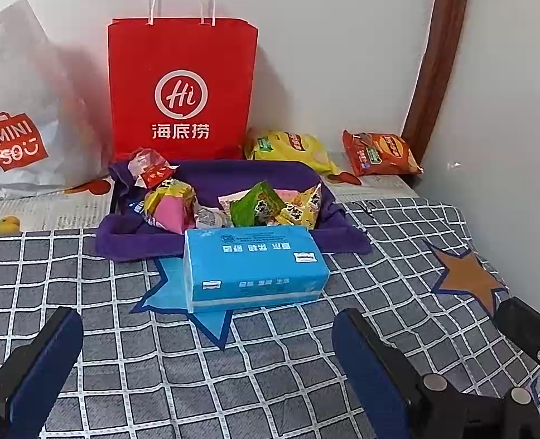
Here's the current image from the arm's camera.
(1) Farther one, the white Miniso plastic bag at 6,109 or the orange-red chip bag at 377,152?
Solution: orange-red chip bag
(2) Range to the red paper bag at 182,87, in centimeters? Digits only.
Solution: 49.4
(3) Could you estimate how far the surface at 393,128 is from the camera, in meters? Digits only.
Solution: 0.814
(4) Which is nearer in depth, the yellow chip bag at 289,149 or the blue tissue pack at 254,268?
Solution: blue tissue pack
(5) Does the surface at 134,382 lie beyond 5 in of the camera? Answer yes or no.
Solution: yes
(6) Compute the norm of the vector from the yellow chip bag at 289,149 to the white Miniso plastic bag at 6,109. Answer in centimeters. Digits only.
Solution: 50.2
